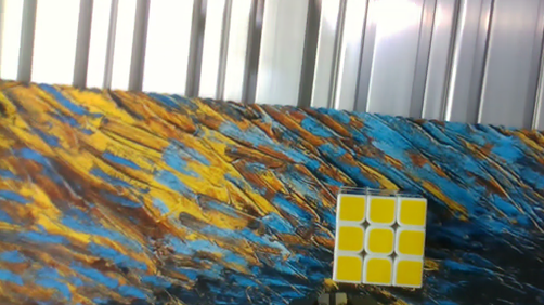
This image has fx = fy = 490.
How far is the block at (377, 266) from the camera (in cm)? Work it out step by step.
Physical size ≈ 1.9 cm
Opposite edges: (376, 283), (378, 255)
Apparent size = √((378 - 376)² + (283 - 255)²) = 28 px
Distance = focal length × physical size / apparent size = 490 × 1.9 / 28 = 33.2 cm
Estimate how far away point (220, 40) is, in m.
0.345
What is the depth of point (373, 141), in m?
0.344
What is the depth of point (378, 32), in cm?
34.5
